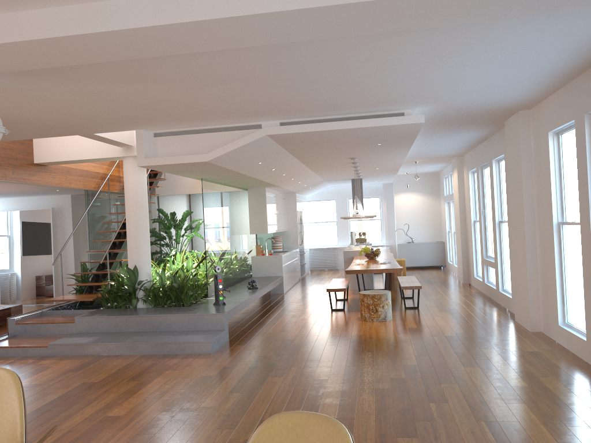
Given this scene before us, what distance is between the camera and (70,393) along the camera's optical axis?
4775mm

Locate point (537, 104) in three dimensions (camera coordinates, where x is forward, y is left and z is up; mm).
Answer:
(5904, -2786, 1355)

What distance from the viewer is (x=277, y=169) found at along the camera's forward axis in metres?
8.65

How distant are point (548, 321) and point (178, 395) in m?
4.25

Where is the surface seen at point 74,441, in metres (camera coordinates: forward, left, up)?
(3.67, 1.58, -1.58)

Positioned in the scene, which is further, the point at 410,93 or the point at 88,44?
the point at 410,93

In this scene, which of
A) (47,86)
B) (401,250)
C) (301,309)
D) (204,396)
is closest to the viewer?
(47,86)

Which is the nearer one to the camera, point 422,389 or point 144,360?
point 422,389

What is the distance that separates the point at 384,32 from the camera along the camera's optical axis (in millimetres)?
3143

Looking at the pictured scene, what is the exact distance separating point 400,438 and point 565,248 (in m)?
3.25

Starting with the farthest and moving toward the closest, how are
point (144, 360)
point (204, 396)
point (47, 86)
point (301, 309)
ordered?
point (301, 309), point (144, 360), point (204, 396), point (47, 86)

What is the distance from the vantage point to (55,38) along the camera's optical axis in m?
2.97

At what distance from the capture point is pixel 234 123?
6123mm

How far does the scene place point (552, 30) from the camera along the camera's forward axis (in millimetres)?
3496

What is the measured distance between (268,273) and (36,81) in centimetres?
736

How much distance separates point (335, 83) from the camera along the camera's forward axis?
4578mm

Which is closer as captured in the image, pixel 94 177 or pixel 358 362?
pixel 358 362

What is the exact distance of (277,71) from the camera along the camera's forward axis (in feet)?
13.5

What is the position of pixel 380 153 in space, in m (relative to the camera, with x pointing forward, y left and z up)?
(8.18, -1.36, 1.09)

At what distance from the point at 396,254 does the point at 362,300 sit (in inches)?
321

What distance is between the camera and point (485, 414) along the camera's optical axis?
3.77 meters

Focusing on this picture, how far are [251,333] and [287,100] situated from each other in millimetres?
3402

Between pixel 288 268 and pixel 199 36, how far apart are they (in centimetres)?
885
